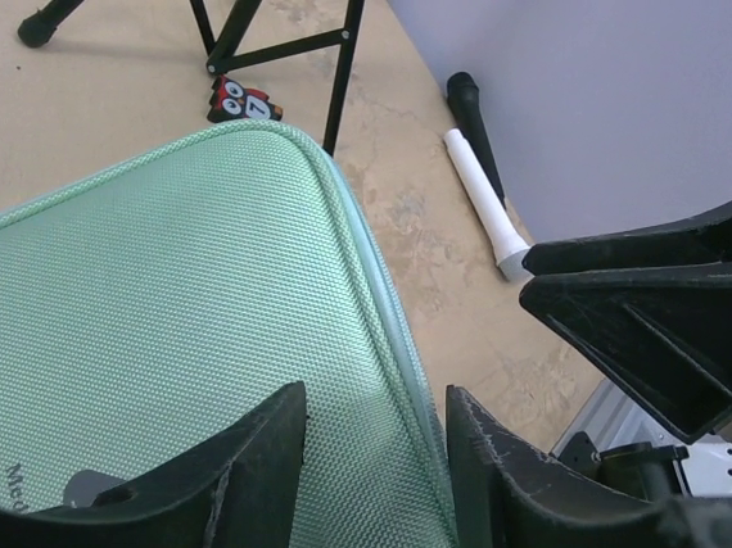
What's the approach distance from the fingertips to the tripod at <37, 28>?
About 34.3 cm.

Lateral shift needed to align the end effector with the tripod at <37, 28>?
Left 27.2 cm.

